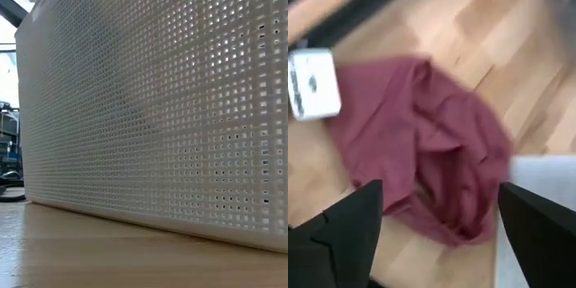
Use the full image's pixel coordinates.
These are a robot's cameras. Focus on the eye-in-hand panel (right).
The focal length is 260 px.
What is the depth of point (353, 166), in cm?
20.4
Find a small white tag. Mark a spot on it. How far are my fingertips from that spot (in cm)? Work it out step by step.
Where the fingertips would meet: at (442, 191), depth: about 11.0 cm
Small white tag: at (312, 82), depth: about 18.6 cm
Ahead = object depth - fingertip depth = 18.6 - 11.0 = 7.6 cm
Right of the fingertips: about -8.6 cm
Down from the fingertips: about -6.5 cm
Distance = sqrt(ahead^2 + right^2 + down^2) = sqrt(7.6^2 + (-8.6)^2 + (-6.5)^2) = 13.2 cm
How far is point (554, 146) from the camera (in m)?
0.377
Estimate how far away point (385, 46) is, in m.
0.245
